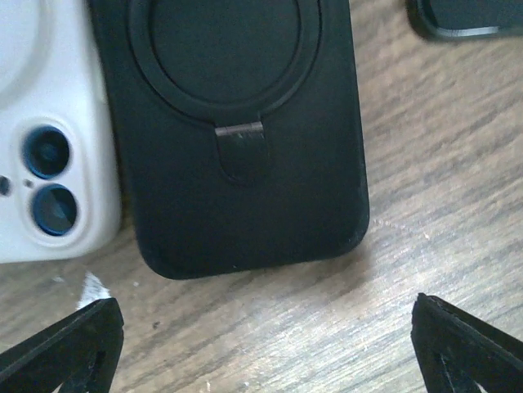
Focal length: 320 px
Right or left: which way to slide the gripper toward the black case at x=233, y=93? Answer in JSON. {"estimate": "left"}
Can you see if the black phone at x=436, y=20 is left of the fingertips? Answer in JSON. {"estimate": false}
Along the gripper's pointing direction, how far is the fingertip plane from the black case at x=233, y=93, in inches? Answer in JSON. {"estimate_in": 1.1}
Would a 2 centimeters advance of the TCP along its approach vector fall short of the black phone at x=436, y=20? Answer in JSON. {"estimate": true}
